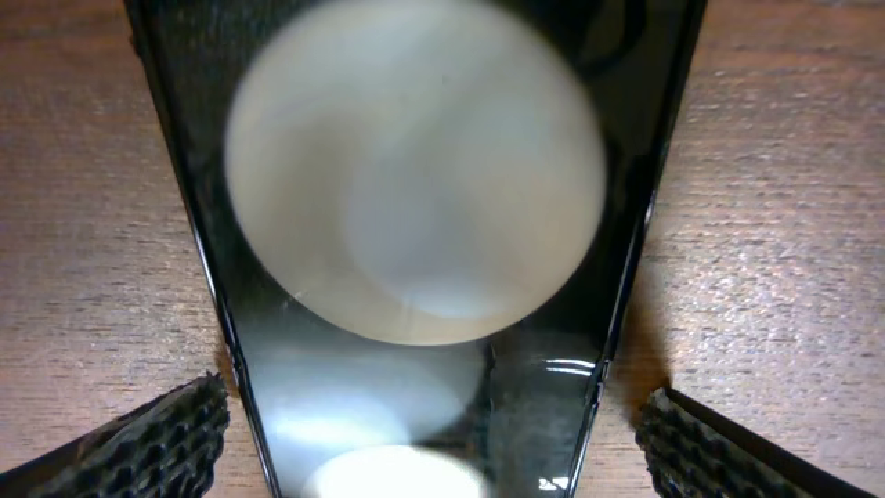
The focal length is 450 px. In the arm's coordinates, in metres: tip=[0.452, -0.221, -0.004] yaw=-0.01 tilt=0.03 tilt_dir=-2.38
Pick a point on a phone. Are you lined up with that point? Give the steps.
Phone: pixel (490, 399)
Where the gripper would land: (438, 409)
Error right in the image ≈ 0.011 m
Error up in the image ≈ 0.003 m
Image right, in the arm's axes = (cos(yaw), sin(yaw)) = (cos(-0.01), sin(-0.01)) = (1.000, -0.010)
Image up, in the arm's axes = (-sin(yaw), cos(yaw)) = (0.010, 1.000)
Move = error right · image right + error up · image up = 0.011 · (1.000, -0.010) + 0.003 · (0.010, 1.000) = (0.011, 0.003) m
Goal = tip + move = (0.452, -0.221) + (0.011, 0.003) = (0.463, -0.218) m
Length of the move = √(0.011² + 0.003²) = 0.011 m
Lined up (within 0.02 m)? 0.011 < 0.02, so yes
